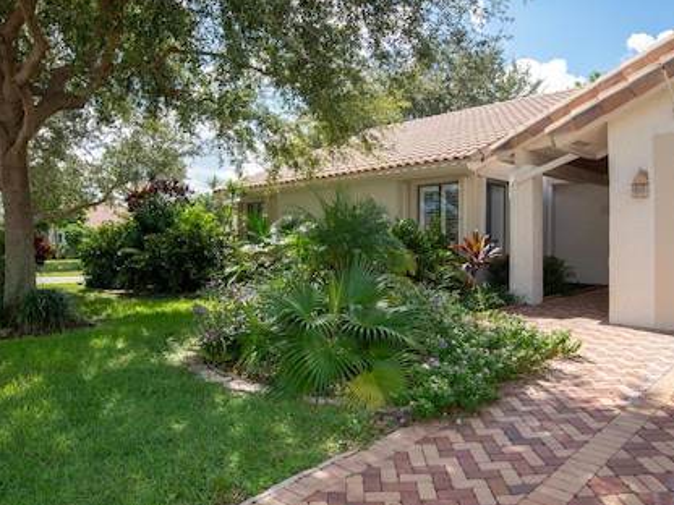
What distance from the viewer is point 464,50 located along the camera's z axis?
7.87 meters

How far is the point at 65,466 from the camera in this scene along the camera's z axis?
11.6ft

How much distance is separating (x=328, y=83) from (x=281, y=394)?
4383mm

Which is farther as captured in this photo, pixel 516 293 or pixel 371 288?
pixel 516 293

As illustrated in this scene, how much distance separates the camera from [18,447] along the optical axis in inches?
153

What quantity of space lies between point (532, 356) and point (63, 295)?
7.58m

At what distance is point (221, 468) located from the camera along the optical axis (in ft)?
11.5

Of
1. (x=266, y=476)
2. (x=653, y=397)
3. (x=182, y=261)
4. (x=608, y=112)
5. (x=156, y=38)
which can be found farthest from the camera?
(x=182, y=261)

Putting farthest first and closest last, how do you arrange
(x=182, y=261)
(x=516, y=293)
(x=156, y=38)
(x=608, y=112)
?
(x=182, y=261) > (x=516, y=293) > (x=608, y=112) > (x=156, y=38)

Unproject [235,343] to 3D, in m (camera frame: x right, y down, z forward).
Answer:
(-1.21, 1.09, 6.41)

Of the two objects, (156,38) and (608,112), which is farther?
(608,112)

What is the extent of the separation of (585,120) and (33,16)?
7.91 m

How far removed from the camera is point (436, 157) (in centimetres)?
1203

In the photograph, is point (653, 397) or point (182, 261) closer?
point (653, 397)

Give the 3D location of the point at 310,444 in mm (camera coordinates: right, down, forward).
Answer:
(-197, 1418, 3968)

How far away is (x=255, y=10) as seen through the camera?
17.8ft

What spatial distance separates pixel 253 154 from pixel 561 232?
351 inches

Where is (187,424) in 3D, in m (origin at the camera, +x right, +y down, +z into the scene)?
(-1.20, 1.38, 4.28)

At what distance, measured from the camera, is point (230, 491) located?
327cm

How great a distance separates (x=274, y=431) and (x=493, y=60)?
658cm

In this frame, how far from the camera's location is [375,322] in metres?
5.39

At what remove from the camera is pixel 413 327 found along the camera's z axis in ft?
18.5

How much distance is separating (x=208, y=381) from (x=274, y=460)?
2124mm
